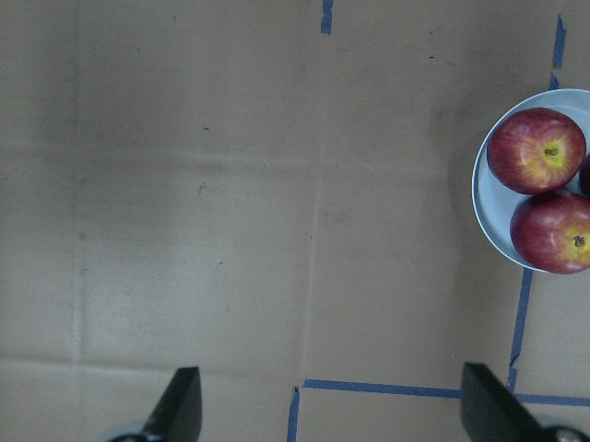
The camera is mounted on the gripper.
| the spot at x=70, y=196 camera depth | 44.3 centimeters. |
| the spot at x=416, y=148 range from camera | 43.7 centimeters. |
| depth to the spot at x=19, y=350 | 46.3 centimeters. |
